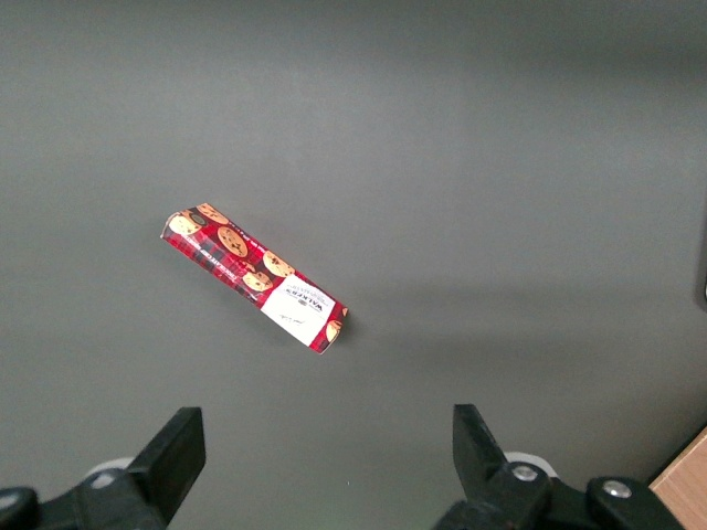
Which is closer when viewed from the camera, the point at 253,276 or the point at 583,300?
the point at 253,276

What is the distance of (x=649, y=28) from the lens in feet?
1.658

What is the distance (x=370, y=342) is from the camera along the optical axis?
23.18 inches

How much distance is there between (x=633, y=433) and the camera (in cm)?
62.6

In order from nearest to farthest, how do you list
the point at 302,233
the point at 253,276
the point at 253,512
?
1. the point at 253,276
2. the point at 302,233
3. the point at 253,512

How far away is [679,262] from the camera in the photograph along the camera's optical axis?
571 millimetres

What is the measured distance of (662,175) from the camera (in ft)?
1.789

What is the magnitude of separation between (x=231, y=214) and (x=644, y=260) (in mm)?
549

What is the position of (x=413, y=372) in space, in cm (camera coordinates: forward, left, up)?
(60.1, -8.0, -14.3)

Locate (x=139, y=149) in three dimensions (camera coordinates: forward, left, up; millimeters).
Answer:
(530, 270, 151)

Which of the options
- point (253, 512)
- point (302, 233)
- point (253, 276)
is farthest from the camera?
point (253, 512)

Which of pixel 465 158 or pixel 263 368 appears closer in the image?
pixel 465 158

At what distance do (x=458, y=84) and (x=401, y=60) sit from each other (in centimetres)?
7.5

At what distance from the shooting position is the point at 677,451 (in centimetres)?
63.0

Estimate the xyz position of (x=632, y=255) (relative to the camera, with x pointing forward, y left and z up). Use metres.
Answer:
(0.567, -0.367, 0.020)

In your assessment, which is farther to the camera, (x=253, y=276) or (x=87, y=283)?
(x=87, y=283)

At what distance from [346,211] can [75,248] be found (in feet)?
1.165

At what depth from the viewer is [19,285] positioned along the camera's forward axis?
0.562 m

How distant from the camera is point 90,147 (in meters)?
0.528

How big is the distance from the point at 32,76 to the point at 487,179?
56.8 cm

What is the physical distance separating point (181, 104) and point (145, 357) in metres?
0.339

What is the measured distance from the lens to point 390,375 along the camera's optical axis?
601 mm

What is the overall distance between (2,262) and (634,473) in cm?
91.6
